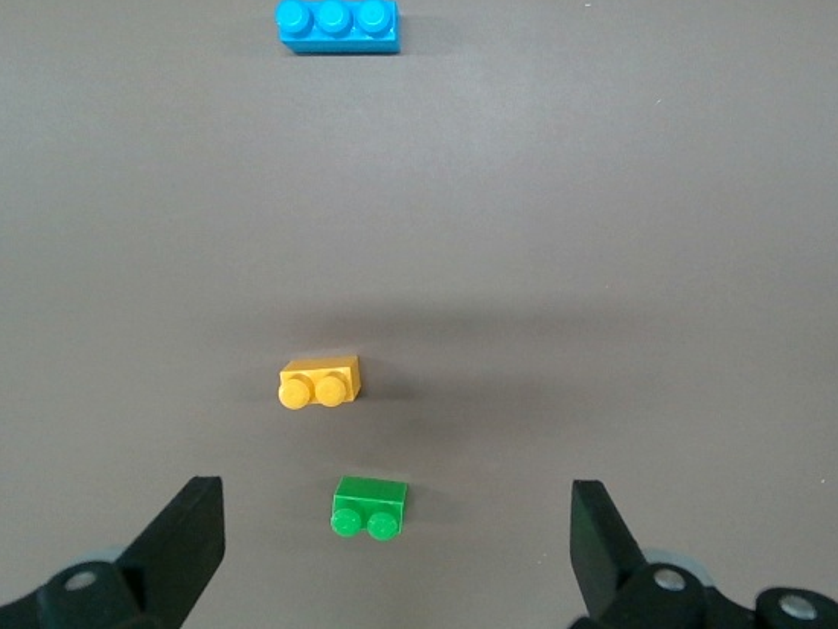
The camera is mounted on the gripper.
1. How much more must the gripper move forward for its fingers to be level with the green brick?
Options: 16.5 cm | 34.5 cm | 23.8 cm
34.5 cm
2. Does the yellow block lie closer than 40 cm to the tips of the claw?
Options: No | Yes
Yes
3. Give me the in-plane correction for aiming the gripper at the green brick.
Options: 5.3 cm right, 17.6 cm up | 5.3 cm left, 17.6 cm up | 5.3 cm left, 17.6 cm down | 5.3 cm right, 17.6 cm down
5.3 cm left, 17.6 cm down
